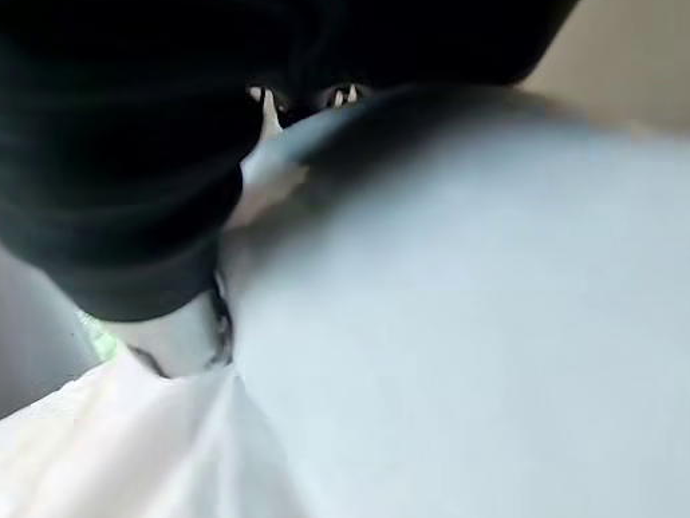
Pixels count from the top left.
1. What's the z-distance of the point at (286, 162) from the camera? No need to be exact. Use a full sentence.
The camera sees the point at (286, 162) at a depth of 13 centimeters.
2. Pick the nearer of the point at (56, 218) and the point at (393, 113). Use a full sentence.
Of the point at (393, 113) and the point at (56, 218), the one nearer the lens is the point at (56, 218).
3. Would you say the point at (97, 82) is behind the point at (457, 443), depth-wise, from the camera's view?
nope
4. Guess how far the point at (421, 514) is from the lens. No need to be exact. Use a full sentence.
The point at (421, 514) lies at roughly 11 centimeters from the camera.
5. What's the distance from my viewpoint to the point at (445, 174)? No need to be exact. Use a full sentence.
In this image, the depth of the point at (445, 174) is roughly 12 centimeters.
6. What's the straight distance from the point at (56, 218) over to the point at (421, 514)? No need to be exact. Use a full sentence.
The real-world distance between the point at (56, 218) and the point at (421, 514) is approximately 11 centimeters.
